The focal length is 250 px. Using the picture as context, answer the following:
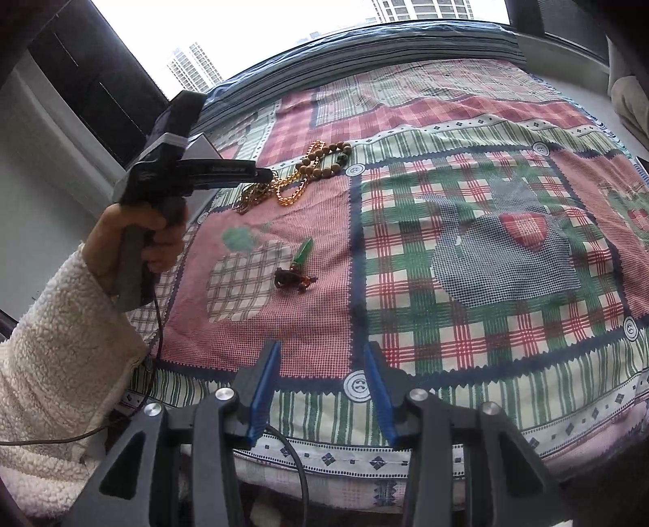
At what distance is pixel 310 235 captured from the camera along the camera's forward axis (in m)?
0.244

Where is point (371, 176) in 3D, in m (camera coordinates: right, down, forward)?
(0.057, -0.116, 0.258)

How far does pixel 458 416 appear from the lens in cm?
6.6

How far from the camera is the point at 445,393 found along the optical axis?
0.429 ft

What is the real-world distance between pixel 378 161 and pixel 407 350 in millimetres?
219

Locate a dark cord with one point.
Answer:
(289,276)

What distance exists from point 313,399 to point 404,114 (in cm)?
38.5

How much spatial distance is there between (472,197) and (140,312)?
0.445 meters

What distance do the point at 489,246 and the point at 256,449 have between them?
24.2 centimetres

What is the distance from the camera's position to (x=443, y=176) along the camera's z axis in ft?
0.709

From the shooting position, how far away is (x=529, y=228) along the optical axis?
14.7 centimetres

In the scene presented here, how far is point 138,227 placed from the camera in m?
0.171

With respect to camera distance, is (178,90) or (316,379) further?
(178,90)

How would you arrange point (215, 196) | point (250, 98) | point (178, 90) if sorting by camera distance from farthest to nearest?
point (178, 90) > point (250, 98) > point (215, 196)

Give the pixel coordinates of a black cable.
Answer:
(160, 324)

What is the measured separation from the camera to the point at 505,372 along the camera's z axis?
0.120 meters

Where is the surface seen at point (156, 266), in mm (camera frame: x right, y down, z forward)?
(-154, -14, 197)

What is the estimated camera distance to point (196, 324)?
242mm

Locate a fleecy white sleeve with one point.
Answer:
(53,337)

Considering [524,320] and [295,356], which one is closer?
[524,320]
